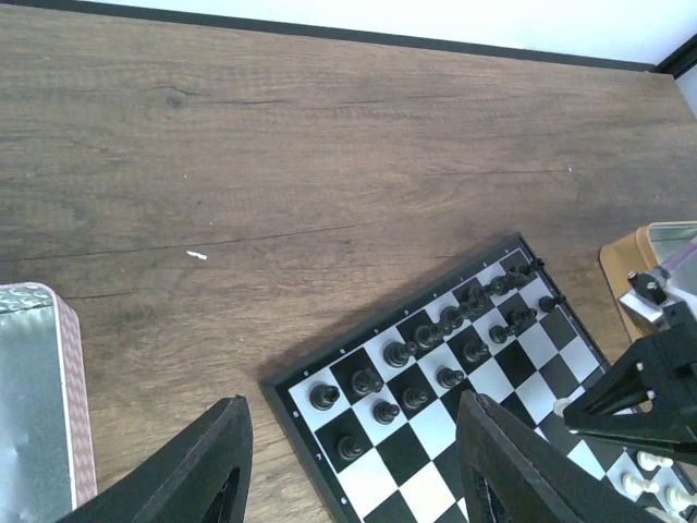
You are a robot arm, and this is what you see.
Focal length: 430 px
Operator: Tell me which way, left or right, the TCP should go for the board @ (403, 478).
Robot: right
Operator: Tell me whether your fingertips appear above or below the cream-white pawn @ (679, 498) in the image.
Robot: above
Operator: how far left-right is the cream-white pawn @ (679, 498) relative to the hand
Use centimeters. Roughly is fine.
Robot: 27 to the right
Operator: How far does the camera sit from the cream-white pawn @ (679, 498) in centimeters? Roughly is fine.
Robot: 35
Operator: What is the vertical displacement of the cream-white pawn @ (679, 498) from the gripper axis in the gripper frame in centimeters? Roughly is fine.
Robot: 25 down
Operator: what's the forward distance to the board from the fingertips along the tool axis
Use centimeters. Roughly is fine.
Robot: 13
